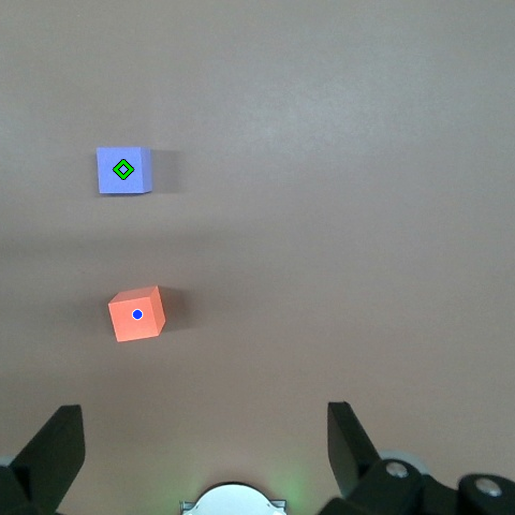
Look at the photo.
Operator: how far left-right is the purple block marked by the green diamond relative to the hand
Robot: 132 mm left
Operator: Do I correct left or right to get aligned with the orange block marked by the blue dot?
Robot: left
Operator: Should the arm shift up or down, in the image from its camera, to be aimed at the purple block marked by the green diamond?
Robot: up
